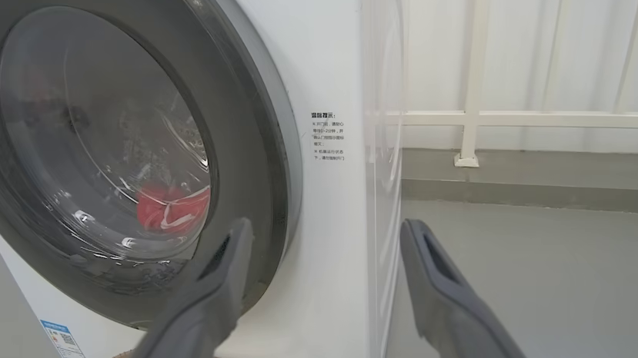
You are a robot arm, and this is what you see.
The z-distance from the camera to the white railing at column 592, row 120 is 113 centimeters.
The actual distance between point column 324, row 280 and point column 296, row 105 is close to 20 centimeters.
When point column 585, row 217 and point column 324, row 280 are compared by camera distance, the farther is point column 585, row 217.
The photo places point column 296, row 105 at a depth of 35 centimeters.
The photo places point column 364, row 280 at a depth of 41 centimeters.
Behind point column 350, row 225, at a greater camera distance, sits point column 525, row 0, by 71 centimeters.
